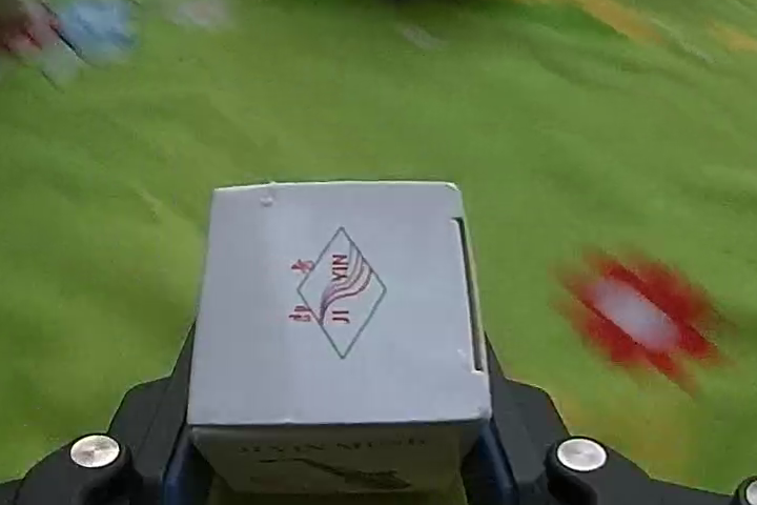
the white block at (335, 332)/the green cartoon bedspread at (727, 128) closer to camera = the white block
the white block at (335, 332) grip opening = 4.1 cm
